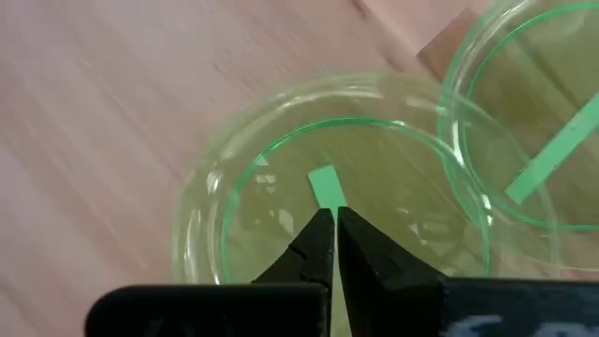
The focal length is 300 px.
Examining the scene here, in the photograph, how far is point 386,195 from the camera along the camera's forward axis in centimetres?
18.3

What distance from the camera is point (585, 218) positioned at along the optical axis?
171 millimetres

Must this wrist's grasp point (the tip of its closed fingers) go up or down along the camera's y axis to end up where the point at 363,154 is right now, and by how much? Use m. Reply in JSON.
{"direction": "up", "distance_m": 0.027}

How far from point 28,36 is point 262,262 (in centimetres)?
16.8

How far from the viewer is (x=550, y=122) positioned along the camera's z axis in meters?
0.17

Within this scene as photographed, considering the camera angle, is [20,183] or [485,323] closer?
[485,323]

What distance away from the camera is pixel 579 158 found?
6.60 inches

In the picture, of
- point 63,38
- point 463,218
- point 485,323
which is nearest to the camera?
point 485,323

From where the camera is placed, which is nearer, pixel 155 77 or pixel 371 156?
pixel 155 77

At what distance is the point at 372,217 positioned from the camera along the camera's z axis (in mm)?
182

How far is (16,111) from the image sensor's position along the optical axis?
0.16 m

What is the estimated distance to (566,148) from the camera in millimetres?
168

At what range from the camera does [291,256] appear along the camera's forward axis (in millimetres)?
68

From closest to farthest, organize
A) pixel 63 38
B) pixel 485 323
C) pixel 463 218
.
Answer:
pixel 485 323, pixel 63 38, pixel 463 218

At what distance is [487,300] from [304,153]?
15.0cm

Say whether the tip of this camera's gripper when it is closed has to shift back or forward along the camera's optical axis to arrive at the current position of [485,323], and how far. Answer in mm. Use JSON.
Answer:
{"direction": "back", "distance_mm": 73}

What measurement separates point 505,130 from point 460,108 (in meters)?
0.03

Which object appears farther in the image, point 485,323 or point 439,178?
point 439,178

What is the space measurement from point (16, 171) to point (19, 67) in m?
0.05

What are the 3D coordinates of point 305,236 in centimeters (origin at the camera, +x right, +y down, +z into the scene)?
(0.0, 1.8, 8.0)

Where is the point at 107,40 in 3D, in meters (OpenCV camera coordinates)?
(-0.102, -0.066, 0.154)

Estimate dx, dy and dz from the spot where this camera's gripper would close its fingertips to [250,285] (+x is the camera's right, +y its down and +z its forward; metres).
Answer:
(-0.017, -0.004, -0.072)

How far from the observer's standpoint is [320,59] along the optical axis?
176 millimetres

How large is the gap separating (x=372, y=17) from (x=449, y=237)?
0.451ft

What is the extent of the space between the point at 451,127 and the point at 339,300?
4.52 inches

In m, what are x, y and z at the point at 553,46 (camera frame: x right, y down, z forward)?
(0.134, -0.066, 0.163)

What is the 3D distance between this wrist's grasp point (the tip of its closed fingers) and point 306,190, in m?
0.07
